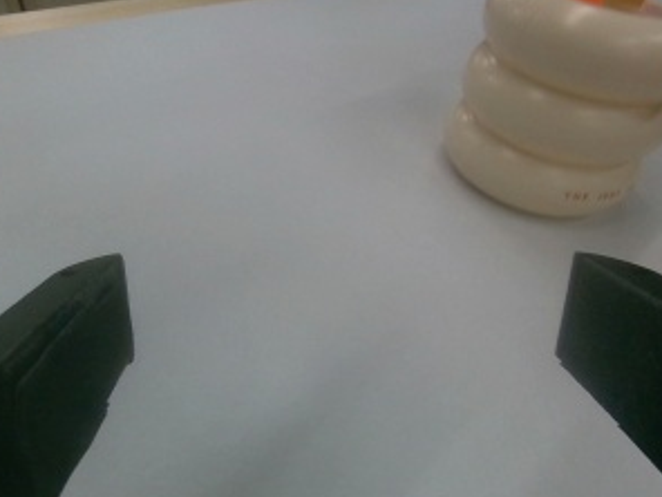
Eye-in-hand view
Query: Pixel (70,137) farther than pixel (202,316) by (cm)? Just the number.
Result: 6.8
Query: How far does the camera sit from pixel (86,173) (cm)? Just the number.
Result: 23.4
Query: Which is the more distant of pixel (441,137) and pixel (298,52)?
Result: pixel (298,52)
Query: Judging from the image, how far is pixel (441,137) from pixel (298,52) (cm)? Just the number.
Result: 13.6
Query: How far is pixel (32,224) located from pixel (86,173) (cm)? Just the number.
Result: 4.1
